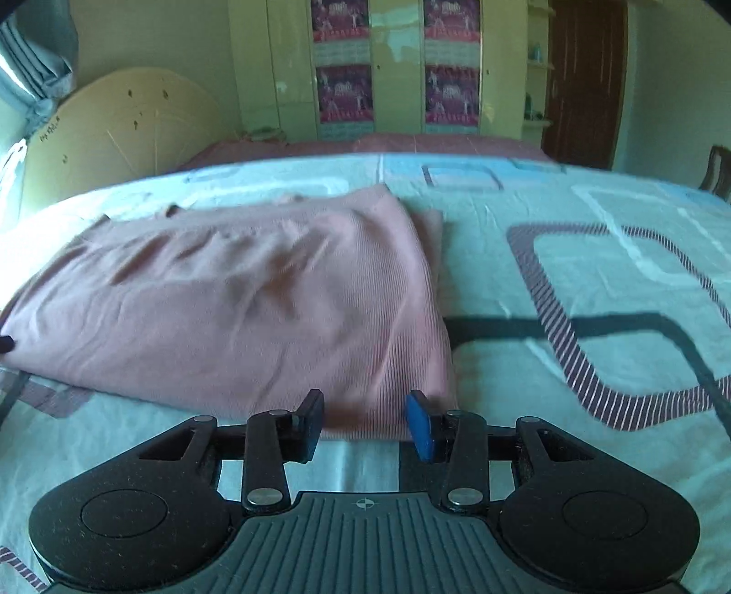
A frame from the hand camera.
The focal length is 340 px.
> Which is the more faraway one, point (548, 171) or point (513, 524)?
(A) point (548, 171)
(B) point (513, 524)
A
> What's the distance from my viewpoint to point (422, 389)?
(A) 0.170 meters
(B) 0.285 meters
A
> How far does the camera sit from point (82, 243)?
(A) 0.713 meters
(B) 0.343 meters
B
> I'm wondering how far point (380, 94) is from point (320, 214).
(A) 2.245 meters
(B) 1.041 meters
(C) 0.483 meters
A
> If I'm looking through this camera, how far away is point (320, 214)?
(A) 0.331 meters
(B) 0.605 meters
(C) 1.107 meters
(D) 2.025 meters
A
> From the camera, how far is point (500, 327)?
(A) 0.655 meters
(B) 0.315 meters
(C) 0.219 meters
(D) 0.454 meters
C
